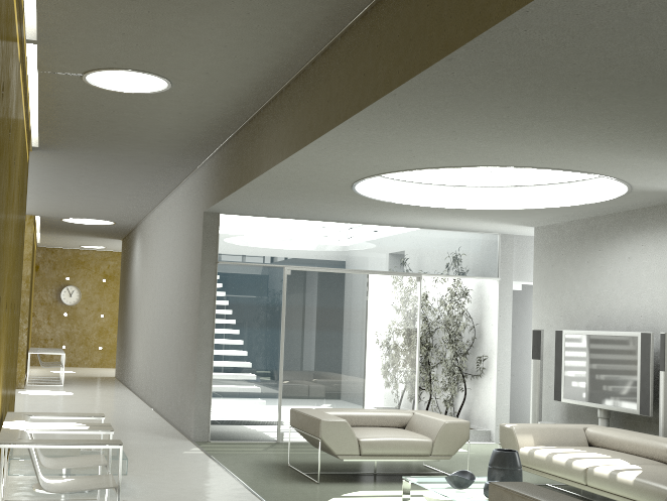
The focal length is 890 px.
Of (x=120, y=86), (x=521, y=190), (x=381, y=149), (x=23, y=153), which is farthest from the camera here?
(x=521, y=190)

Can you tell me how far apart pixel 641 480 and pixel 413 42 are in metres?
3.65

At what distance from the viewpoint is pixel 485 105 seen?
5207mm

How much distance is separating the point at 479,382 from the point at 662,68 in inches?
318

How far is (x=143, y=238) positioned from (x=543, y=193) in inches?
372

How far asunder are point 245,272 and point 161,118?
277 centimetres

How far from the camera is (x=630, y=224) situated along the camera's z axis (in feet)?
30.3

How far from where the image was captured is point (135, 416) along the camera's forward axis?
1264 centimetres

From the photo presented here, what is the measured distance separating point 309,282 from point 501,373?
9.27ft

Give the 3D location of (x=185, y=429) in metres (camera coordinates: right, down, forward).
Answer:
(-1.81, 2.20, 10.83)

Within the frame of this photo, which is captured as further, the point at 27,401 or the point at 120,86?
the point at 27,401

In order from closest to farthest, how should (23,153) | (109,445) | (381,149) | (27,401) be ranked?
(109,445) < (381,149) < (23,153) < (27,401)

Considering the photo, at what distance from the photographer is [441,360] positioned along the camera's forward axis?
12775 millimetres

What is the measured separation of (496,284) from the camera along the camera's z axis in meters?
11.8

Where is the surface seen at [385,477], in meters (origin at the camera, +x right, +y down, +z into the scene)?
(0.49, 2.15, 8.46)

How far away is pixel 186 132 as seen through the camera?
29.5ft

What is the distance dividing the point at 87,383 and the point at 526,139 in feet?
47.7

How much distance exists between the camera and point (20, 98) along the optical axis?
6.50m

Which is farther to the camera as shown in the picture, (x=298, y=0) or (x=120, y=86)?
(x=120, y=86)

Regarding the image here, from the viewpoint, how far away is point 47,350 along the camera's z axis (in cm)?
1901

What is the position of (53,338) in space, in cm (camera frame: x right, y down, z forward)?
(-772, 242, 2422)

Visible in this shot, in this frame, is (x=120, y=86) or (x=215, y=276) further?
(x=215, y=276)

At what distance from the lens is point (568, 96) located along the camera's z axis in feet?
16.3
